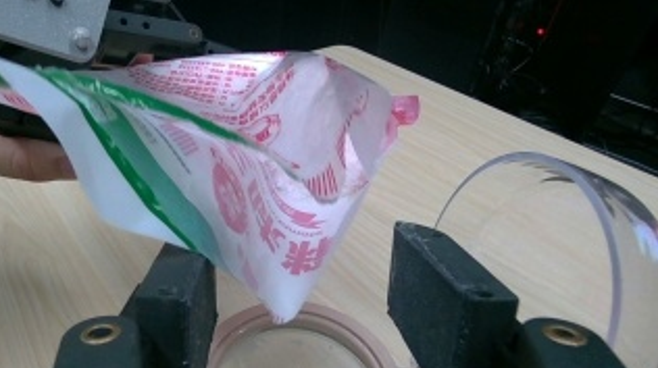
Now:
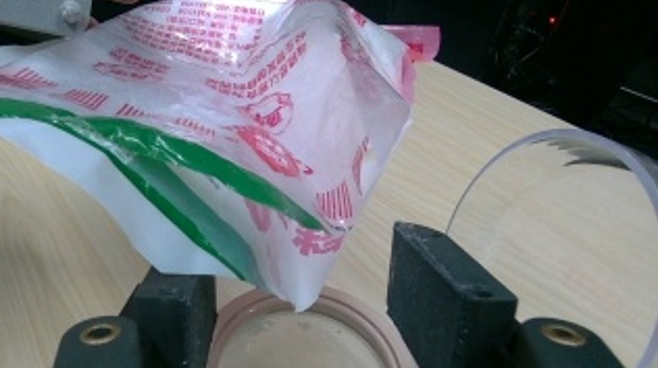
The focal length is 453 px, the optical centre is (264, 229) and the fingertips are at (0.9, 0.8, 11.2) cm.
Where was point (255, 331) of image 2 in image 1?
[249, 350]
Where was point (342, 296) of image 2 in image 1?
[331, 313]
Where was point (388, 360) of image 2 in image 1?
out of view
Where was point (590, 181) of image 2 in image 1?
[559, 197]
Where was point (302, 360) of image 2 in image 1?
out of view
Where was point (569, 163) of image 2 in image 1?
[544, 180]
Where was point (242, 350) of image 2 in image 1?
out of view
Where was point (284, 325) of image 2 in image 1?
[277, 343]
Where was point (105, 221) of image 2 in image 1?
[104, 244]
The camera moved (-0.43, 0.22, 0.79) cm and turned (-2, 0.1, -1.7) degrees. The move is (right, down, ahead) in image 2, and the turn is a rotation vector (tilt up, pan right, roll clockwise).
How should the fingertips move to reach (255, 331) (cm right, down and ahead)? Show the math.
Match in image 1: (249, 350)
Lens distortion: small, but the shift is too small to rely on once the turn is undone
Depth ≈ 18.0 cm
Right of the camera = (x - centre x) · depth / focal length = (255 - 264) · 18.0 / 453 = -0.4 cm
Down from the camera = (y - centre y) · depth / focal length = (331 - 229) · 18.0 / 453 = 4.1 cm
From the fingertips = (right, down, depth) - fingertips = (-0.4, 4.1, 18.0) - (0.9, 0.8, 11.2) = (-1.3, 3.3, 6.8) cm
Would the fingertips close on that exact spot? no
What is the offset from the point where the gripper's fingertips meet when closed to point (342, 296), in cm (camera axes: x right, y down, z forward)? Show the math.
Match in image 1: (331, 313)
Lens distortion: small
Corrected for the turn = (331, 313) rotated by (2, -0.1, 1.7) degrees = (328, 299)
Parallax in x = 328 - 342 = -14 px
Pixels from centre = 328 - 264 = 64 px
Depth = (focal length · move right - pixels from centre · move ahead) / parallax = (453 · (-0.43) - 64 · 0.79) / (-14) = (-194.79 - 50.56) / (-14) = -245.35 / (-14) = 17.5 cm
Right of the camera = (x - centre x) · depth / focal length = (342 - 264) · 17.5 / 453 = 3.0 cm
Down from the camera = (y - centre y) · depth / focal length = (296 - 229) · 17.5 / 453 = 2.6 cm
From the fingertips = (right, down, depth) - fingertips = (3.0, 2.6, 17.5) - (0.9, 0.8, 11.2) = (2.1, 1.8, 6.3) cm
Would the fingertips close on that exact spot? no
